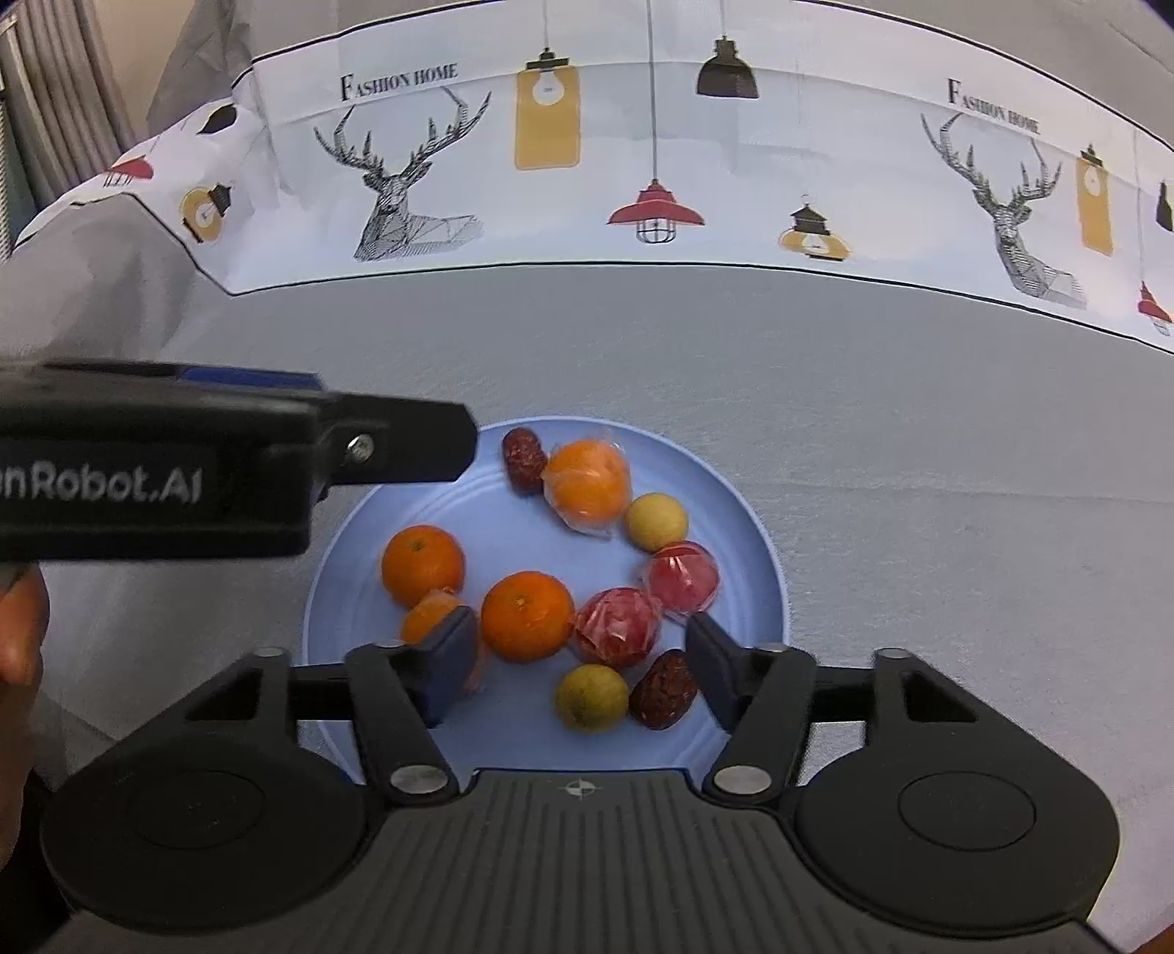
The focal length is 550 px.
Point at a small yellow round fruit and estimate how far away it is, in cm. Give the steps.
Location: (658, 521)
Edge pixels: (627, 532), (683, 508)
Span in pixels = √((683 - 627)² + (532 - 508)²) = 61 px
Physical span ≈ 2.7 cm
Distance from the camera = focal length · physical span / span in pixels = 550 · 2.7 / 61 = 24.3 cm
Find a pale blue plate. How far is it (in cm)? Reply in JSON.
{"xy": [507, 726], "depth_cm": 20.4}
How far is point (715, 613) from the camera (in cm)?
22.1
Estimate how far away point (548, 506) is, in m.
0.266
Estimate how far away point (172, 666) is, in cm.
22.2
